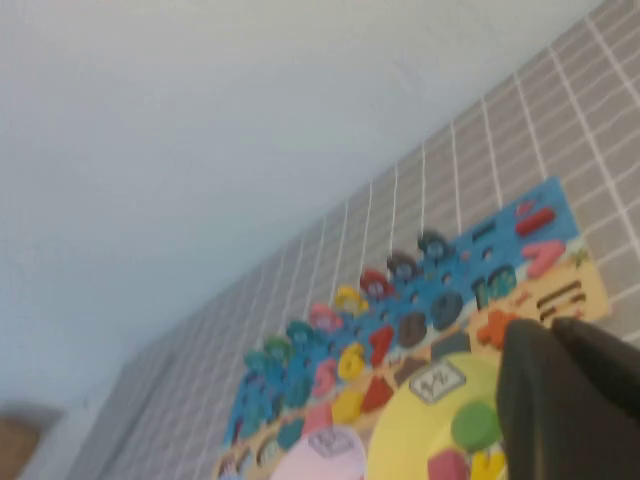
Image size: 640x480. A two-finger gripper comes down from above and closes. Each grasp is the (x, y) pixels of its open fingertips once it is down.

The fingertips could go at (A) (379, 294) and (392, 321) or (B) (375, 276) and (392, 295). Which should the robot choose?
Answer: B

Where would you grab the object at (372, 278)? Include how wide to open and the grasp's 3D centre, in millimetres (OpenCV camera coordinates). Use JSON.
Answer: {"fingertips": [[376, 306], [386, 269]], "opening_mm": 50, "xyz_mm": [71, 42, 616]}

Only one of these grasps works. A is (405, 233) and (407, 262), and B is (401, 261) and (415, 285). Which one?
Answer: B

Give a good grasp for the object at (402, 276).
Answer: [[413, 252], [413, 286]]

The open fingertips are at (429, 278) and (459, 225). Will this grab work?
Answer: Yes

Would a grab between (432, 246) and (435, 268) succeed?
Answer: Yes

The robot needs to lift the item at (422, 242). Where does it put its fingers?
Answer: [[421, 268], [460, 236]]

